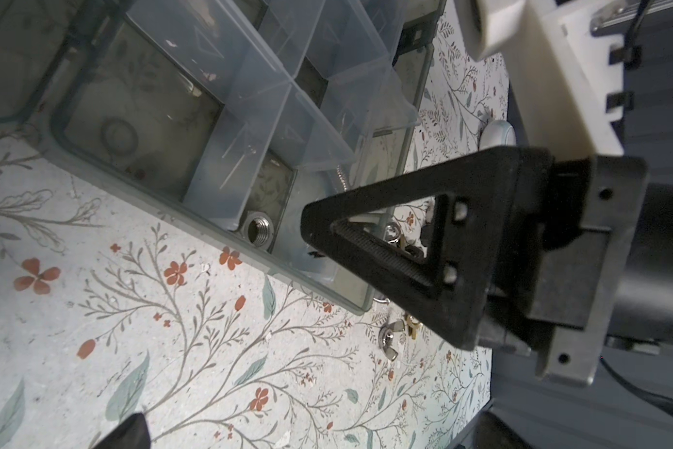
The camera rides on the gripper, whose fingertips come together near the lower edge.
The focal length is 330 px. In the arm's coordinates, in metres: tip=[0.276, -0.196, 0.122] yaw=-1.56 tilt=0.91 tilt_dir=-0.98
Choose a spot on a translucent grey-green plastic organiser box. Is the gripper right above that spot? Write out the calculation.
Translucent grey-green plastic organiser box: at (201, 79)
Where the gripper would land: (149, 349)
Gap right in the image ~ 0.023 m
Gap up in the image ~ 0.132 m
Image right, in the arm's axes = (cos(yaw), sin(yaw)) = (cos(-1.56), sin(-1.56)) = (0.011, -1.000)
Image up, in the arm's axes = (-sin(yaw), cos(yaw)) = (1.000, 0.011)
Move = gap right * image right + gap up * image up = 0.023 * (0.011, -1.000) + 0.132 * (1.000, 0.011) = (0.132, -0.022) m
Target = tip + move = (0.276, -0.196) + (0.132, -0.022) = (0.408, -0.218) m
Length of the move = sqrt(0.132**2 + (-0.022)**2) = 0.134 m
Lined up (within 0.02 m)? 0.134 >= 0.02, so no
